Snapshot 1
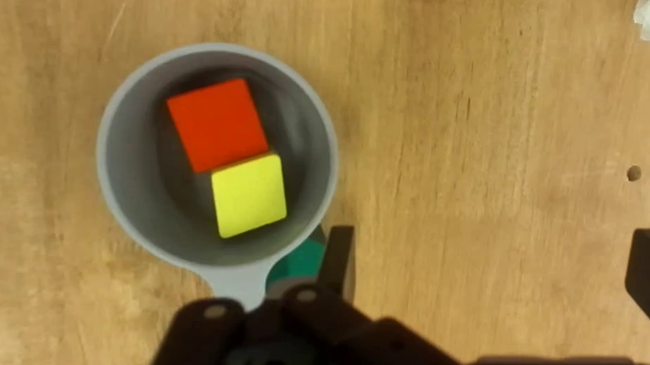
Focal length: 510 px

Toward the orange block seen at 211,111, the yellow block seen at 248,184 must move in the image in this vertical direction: up.
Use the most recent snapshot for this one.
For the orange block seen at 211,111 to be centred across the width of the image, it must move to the right.
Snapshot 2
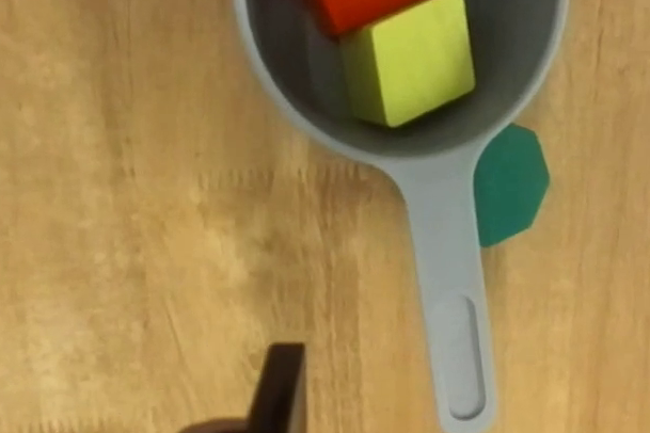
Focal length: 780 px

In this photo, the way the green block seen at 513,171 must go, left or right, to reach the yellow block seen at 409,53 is left.
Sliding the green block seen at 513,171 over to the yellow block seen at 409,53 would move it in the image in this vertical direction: up.
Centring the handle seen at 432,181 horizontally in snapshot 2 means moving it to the left.
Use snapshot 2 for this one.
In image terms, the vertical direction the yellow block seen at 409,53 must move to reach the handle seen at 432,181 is down.
